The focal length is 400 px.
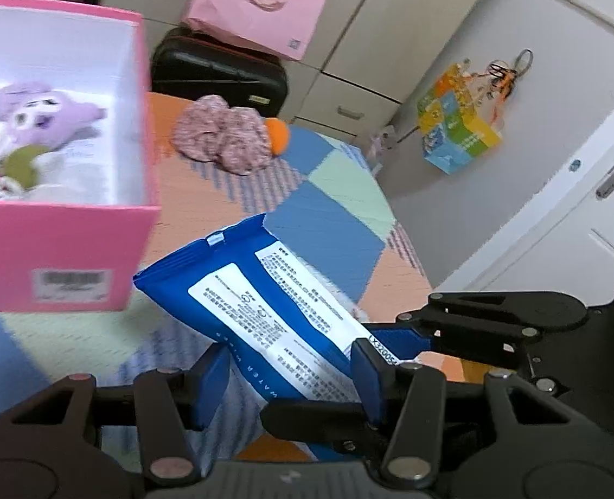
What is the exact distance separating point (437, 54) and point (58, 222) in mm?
1342

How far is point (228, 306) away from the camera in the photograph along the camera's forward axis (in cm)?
15.9

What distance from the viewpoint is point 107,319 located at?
25.6 centimetres

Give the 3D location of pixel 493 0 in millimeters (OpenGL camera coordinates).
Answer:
(611, 799, -1023)

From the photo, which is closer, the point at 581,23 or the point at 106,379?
the point at 106,379

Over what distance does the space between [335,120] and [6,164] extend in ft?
4.013

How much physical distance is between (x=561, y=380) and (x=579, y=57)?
0.988 metres

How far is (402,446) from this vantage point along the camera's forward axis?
0.065 metres

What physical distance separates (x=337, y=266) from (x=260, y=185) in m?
0.121

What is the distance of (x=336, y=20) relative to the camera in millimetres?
1053

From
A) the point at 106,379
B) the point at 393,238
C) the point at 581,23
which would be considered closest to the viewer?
the point at 106,379

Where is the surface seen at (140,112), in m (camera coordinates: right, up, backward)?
(-0.117, 0.099, -0.260)

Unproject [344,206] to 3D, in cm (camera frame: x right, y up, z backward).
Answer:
(4.6, 5.2, -49.0)

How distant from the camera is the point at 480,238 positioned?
3.208 feet

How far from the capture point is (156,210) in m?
0.197

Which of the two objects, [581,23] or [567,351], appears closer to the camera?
[567,351]

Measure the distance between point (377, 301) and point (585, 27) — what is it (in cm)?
93.7

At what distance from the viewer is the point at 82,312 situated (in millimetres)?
247

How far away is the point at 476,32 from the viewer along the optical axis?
1.083 metres

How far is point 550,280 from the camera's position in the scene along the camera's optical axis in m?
1.067

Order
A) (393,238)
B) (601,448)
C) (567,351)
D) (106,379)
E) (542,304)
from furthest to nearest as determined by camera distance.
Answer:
(393,238) → (106,379) → (542,304) → (567,351) → (601,448)

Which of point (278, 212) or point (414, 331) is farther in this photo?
point (278, 212)

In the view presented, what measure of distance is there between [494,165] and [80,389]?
106.9 centimetres
